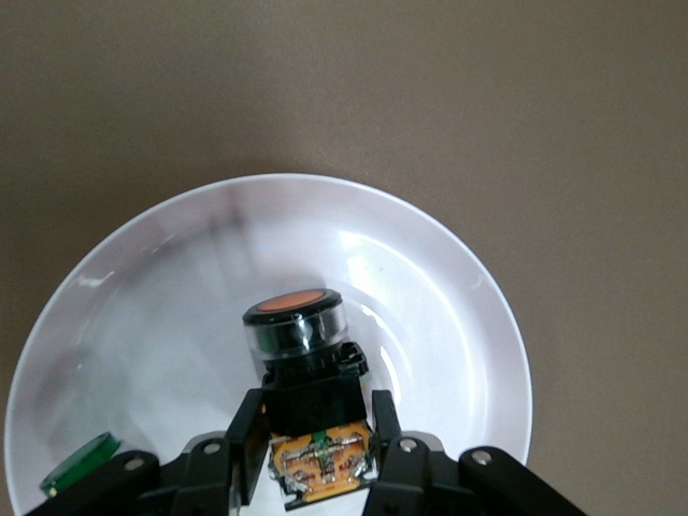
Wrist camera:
In this picture, how far from the camera is the spot at (445, 337)? I need it in centimetres.

16.3 centimeters

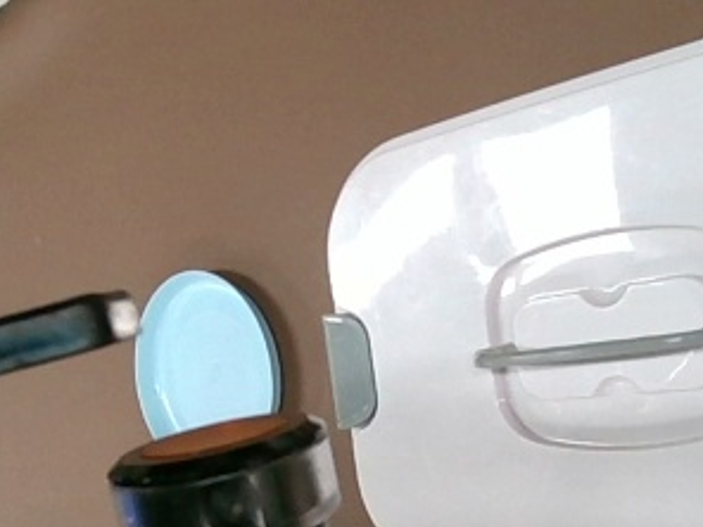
In this picture, how far from the camera is the spot at (692, 243)? I need it in centimetres.

38.6 centimeters

